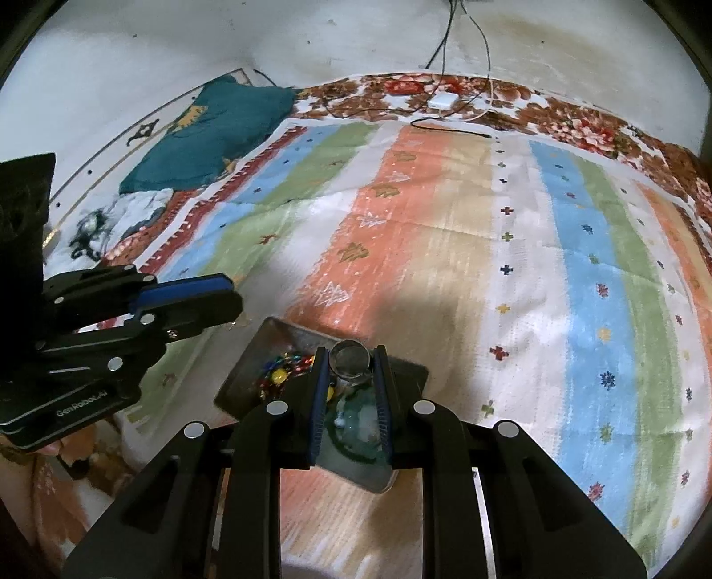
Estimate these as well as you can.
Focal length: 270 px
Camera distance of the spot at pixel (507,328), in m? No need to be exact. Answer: 0.24 metres
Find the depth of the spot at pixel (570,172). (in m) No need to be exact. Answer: 0.40 metres
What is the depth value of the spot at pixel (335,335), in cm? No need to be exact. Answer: 28 centimetres
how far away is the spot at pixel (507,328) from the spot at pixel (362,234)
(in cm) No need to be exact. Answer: 22 centimetres
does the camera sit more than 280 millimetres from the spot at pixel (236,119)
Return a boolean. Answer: True
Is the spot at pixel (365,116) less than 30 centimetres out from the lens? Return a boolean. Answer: False
